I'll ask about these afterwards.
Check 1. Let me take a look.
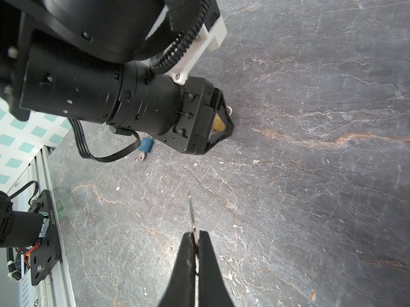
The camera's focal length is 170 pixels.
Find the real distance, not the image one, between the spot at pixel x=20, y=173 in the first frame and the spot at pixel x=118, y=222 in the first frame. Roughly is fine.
Best guess: 53 cm.
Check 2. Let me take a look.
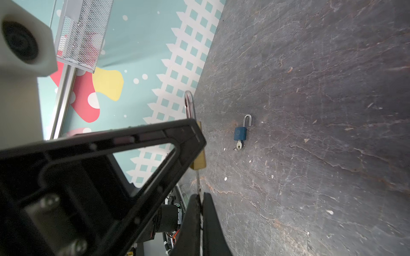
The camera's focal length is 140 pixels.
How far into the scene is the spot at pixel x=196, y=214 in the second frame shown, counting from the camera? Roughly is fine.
Around 7 cm.
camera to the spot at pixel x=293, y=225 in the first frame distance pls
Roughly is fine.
Somewhere near 19 cm.
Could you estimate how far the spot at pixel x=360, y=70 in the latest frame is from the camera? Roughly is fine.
About 16 cm from the camera.
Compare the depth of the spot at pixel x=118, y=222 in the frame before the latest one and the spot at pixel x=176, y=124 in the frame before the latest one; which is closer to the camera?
The nearer one is the spot at pixel x=176, y=124 in the frame before the latest one.
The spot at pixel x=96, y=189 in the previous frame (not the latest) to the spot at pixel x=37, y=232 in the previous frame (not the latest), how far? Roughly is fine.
approx 14 cm
